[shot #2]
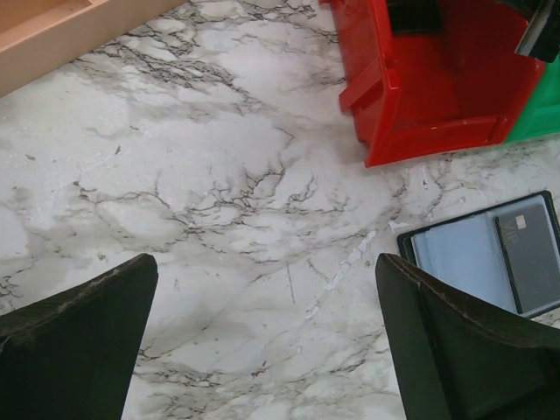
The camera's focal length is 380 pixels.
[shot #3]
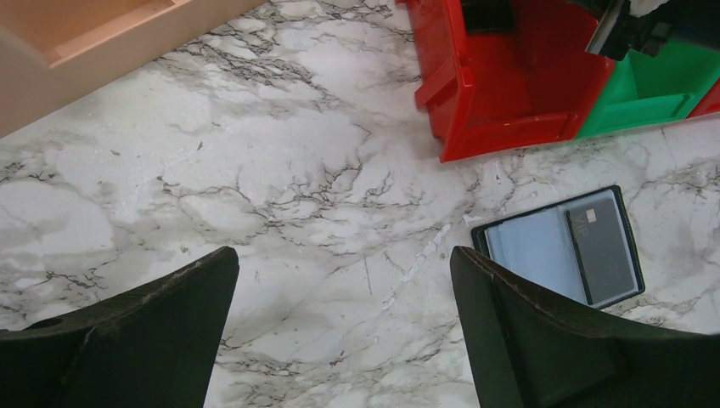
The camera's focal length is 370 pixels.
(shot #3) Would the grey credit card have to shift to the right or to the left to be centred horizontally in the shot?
left

